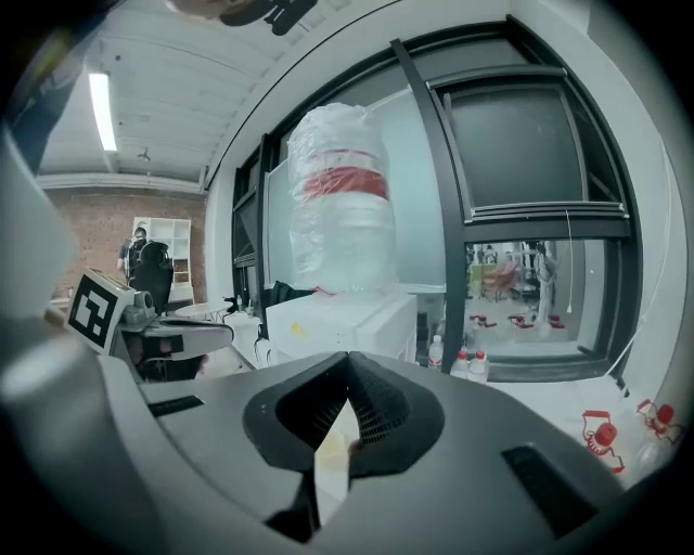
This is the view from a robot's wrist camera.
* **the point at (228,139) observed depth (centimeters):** 160.3
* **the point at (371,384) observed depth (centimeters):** 7.9
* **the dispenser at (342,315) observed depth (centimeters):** 26.7
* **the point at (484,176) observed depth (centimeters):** 54.8
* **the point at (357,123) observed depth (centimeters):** 27.5
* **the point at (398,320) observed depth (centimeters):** 29.8
